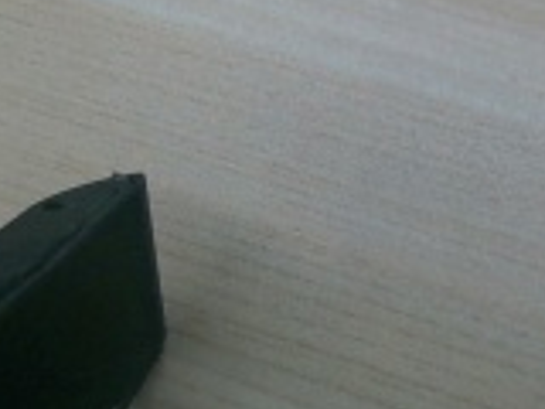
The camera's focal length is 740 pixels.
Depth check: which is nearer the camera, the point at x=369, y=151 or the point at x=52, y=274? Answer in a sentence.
The point at x=52, y=274 sits closer.
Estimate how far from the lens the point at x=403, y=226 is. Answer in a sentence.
It's about 0.107 metres away.
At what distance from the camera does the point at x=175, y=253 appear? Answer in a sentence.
It's about 0.112 metres away.
